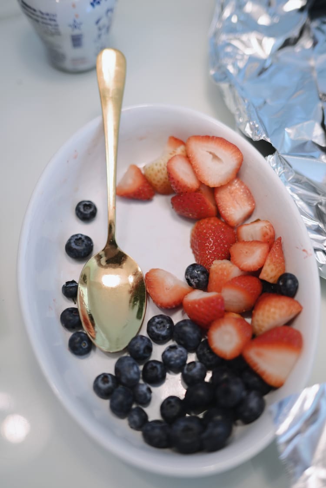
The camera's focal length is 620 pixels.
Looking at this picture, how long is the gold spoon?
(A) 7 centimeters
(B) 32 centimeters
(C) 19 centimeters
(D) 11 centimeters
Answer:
(C) 19 centimeters
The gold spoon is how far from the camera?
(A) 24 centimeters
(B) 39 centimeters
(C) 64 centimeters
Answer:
(B) 39 centimeters
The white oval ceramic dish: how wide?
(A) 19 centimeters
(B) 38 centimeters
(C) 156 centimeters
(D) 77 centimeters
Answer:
(A) 19 centimeters
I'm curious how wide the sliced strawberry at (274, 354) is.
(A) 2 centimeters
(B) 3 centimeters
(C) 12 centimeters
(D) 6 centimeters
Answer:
(B) 3 centimeters
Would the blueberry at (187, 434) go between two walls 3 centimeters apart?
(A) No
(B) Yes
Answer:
(B) Yes
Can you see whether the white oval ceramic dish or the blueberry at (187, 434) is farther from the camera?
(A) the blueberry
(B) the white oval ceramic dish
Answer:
(B) the white oval ceramic dish
